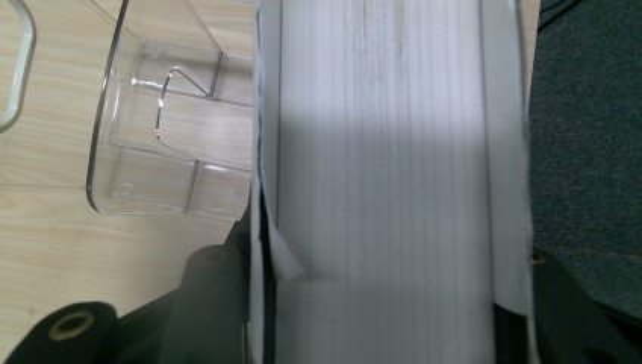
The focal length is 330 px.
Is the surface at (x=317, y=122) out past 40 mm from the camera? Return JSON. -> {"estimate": true}
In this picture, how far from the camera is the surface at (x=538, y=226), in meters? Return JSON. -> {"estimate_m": 0.908}
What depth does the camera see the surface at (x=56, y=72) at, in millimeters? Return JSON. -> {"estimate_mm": 292}
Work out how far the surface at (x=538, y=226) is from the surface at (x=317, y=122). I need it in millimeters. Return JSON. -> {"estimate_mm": 1042}
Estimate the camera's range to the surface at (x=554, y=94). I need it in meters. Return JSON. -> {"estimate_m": 0.926}
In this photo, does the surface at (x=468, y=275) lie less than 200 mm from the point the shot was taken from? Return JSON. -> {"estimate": true}
